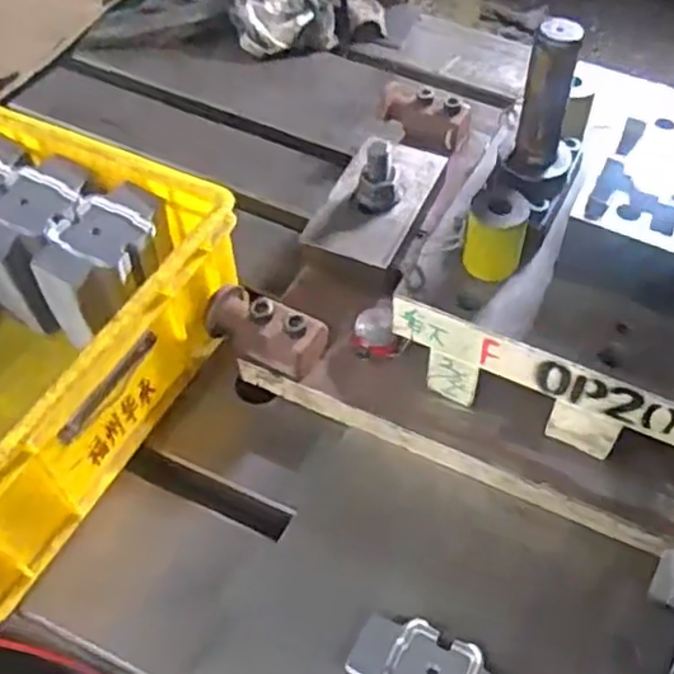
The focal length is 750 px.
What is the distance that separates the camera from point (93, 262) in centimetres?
60.9

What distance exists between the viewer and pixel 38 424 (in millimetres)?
504

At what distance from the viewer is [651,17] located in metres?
1.897

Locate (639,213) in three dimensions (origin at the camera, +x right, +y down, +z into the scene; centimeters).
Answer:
(21.0, -8.6, 50.1)

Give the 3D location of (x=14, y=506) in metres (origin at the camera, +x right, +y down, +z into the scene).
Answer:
(-0.207, 0.112, 0.528)

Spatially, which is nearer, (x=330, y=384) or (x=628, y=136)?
(x=628, y=136)

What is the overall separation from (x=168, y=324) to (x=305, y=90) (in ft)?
1.799

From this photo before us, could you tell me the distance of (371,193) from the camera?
2.214 ft

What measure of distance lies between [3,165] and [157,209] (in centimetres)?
14.3

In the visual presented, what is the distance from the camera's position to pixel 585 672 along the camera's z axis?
0.506m

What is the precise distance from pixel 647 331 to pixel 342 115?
659 millimetres

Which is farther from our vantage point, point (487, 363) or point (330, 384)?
point (330, 384)

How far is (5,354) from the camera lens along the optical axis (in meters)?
0.692

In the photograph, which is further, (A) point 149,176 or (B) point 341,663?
(A) point 149,176

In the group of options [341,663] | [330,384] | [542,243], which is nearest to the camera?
[341,663]

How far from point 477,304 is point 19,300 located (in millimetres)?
384

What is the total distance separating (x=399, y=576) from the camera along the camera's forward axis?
0.537m

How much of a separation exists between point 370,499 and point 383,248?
21.5cm

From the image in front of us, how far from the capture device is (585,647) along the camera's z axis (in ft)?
1.685

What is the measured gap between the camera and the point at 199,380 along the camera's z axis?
2.177 ft

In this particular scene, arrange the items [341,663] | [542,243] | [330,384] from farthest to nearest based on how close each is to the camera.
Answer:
1. [330,384]
2. [542,243]
3. [341,663]

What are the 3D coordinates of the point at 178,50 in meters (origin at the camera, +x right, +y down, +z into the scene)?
(-0.191, -0.359, 0.990)

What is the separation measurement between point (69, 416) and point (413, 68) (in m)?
0.720
